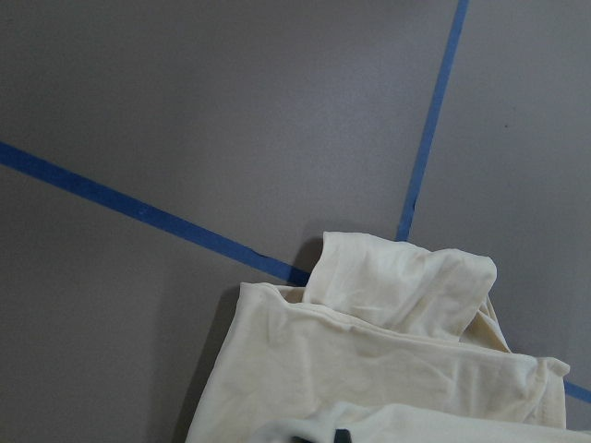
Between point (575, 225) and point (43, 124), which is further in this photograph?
point (575, 225)

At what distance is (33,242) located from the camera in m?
0.206

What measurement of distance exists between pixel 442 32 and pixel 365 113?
10.9 cm

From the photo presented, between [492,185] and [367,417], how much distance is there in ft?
0.694

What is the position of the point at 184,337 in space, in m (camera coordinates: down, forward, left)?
(0.061, 0.230, 0.060)

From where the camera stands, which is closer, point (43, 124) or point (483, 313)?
point (43, 124)

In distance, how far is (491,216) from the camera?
334 millimetres

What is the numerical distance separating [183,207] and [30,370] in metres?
0.106

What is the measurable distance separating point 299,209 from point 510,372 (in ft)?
0.596

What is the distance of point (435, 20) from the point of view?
33.6 cm

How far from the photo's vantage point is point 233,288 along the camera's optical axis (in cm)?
24.4

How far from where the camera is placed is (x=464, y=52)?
345mm

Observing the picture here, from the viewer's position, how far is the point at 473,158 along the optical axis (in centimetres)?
33.4

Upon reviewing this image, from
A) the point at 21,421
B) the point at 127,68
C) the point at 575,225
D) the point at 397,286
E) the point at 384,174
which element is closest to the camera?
the point at 21,421

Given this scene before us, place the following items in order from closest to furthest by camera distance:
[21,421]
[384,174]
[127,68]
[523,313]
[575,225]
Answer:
[21,421] → [127,68] → [384,174] → [523,313] → [575,225]

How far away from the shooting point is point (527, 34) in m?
0.381

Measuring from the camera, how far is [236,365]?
0.738 feet

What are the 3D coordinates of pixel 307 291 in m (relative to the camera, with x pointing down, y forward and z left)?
(0.038, 0.245, -0.007)

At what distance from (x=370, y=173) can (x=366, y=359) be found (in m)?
0.121

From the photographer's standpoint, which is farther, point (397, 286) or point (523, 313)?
point (523, 313)

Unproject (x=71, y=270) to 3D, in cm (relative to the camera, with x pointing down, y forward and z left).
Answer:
(2.3, 21.2, 11.1)

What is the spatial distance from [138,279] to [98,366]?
0.152 ft

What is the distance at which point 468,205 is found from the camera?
0.325 m
